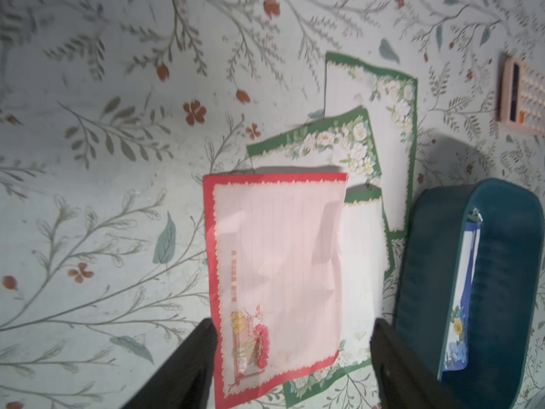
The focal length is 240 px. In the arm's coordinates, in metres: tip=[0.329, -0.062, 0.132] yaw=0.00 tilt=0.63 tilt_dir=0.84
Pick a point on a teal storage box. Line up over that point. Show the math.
Teal storage box: at (487, 385)
Where the gripper would land: (233, 259)
Gap right in the picture ~ 0.301 m
Gap up in the picture ~ -0.177 m
Picture right, in the arm's axes = (cos(yaw), sin(yaw)) = (cos(0.00), sin(0.00)) = (1.000, 0.000)
Picture up, in the arm's axes = (-sin(yaw), cos(yaw)) = (0.000, 1.000)
Move = gap right * picture right + gap up * picture up = 0.301 * (1.000, 0.000) + (-0.177) * (0.000, 1.000) = (0.301, -0.177) m
New position = tip + move = (0.329, -0.062) + (0.301, -0.177) = (0.630, -0.239) m
Distance to move = sqrt(0.301**2 + (-0.177)**2) = 0.349 m
Already lined up (within 0.02 m)? 0.349 >= 0.02, so no
